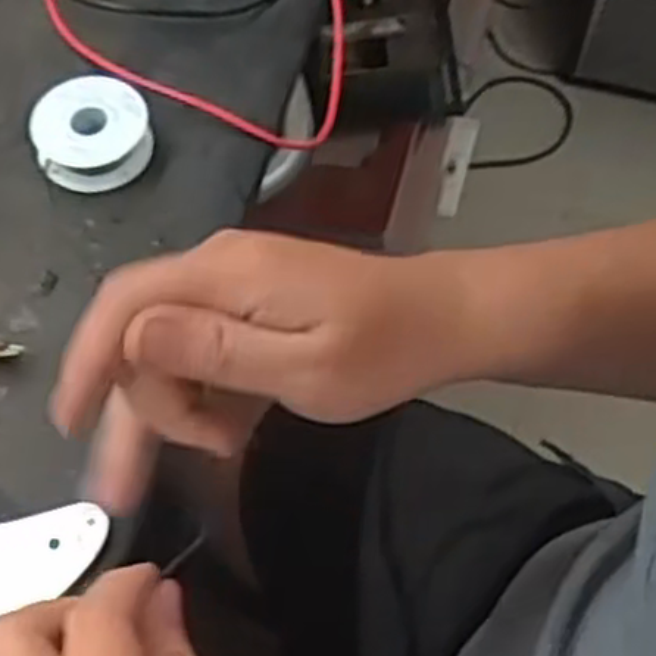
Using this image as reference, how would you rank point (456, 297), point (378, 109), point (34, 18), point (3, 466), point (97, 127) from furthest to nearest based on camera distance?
1. point (378, 109)
2. point (34, 18)
3. point (97, 127)
4. point (3, 466)
5. point (456, 297)

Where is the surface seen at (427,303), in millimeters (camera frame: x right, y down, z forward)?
(38, -9, 430)

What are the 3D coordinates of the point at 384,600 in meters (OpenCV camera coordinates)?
(0.037, 0.176, 0.692)

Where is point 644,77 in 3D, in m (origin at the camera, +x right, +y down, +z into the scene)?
(0.453, -0.356, 1.658)

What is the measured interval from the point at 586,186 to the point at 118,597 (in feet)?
4.552

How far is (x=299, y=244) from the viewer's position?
405 millimetres

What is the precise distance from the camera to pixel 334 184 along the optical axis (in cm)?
108.3

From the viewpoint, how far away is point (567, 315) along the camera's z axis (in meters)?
0.464

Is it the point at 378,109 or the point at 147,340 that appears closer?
the point at 147,340

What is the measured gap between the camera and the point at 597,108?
1711mm

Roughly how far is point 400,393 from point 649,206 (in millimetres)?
1324

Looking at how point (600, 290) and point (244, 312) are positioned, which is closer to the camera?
point (244, 312)

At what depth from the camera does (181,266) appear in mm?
385

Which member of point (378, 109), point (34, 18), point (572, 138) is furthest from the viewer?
point (572, 138)

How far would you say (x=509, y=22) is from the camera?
1690 millimetres

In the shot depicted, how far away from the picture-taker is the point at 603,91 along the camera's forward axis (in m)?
1.709

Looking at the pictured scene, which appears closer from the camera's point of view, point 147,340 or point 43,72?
point 147,340

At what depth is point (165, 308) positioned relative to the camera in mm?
376

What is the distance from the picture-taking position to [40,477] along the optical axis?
506 mm

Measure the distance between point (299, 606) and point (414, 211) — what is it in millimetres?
475

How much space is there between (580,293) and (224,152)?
0.801 ft

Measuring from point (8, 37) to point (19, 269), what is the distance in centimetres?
17.0

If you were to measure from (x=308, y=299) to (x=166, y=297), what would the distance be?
0.050 meters
